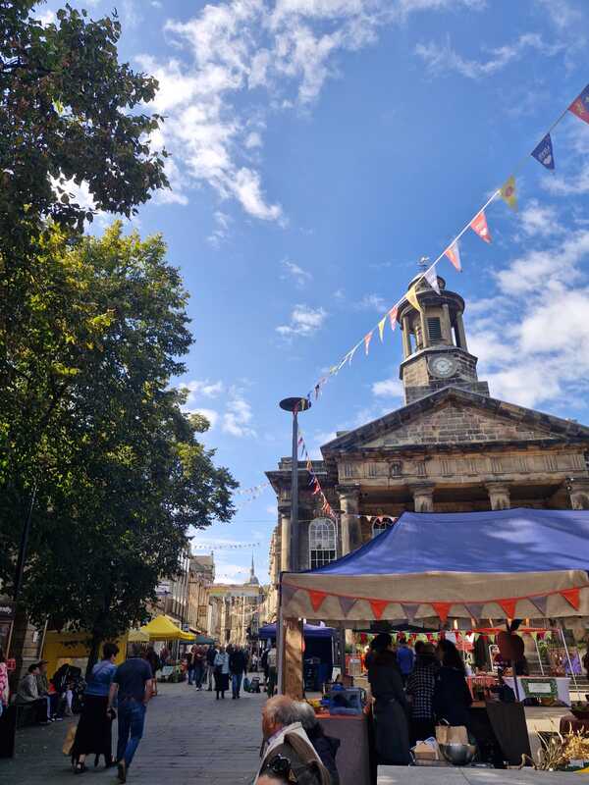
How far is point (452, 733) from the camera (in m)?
6.059
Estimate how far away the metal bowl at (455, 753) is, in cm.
579.3
